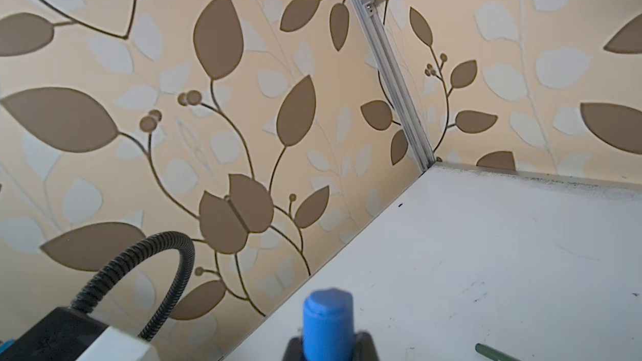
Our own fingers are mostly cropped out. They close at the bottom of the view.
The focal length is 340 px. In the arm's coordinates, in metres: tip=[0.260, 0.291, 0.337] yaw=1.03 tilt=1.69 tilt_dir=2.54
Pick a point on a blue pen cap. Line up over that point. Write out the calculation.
Blue pen cap: pixel (330, 331)
Where the gripper would land: below the picture
Gap right in the picture ≈ 0.009 m
Gap up in the picture ≈ -0.009 m, after correcting for the viewing angle (in raw pixels, the point is above the landing spot)
Picture right, in the arm's axes = (cos(yaw), sin(yaw)) = (cos(1.03), sin(1.03)) = (0.515, 0.857)
Picture up, in the arm's axes = (-sin(yaw), cos(yaw)) = (-0.857, 0.515)
Move = gap right × picture right + gap up × picture up = 0.009 × (0.515, 0.857) + (-0.009) × (-0.857, 0.515) = (0.012, 0.003) m
New position = tip + move = (0.260, 0.291) + (0.012, 0.003) = (0.272, 0.294) m
Distance to move = √(0.012² + 0.003²) = 0.012 m
Lined up before moving (within 0.02 m)? 0.012 < 0.02, so yes
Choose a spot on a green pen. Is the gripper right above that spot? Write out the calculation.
Green pen: pixel (494, 355)
Where the gripper would land: below the picture
Gap right in the picture ≈ 0.066 m
Gap up in the picture ≈ 0.237 m
Picture right, in the arm's axes = (cos(yaw), sin(yaw)) = (cos(1.03), sin(1.03)) = (0.515, 0.857)
Picture up, in the arm's axes = (-sin(yaw), cos(yaw)) = (-0.857, 0.515)
Move = gap right × picture right + gap up × picture up = 0.066 × (0.515, 0.857) + 0.237 × (-0.857, 0.515) = (-0.169, 0.179) m
New position = tip + move = (0.260, 0.291) + (-0.169, 0.179) = (0.091, 0.470) m
Distance to move = √((-0.169)² + 0.179²) = 0.246 m
Lined up (within 0.02 m)? 0.246 ≥ 0.02, so no
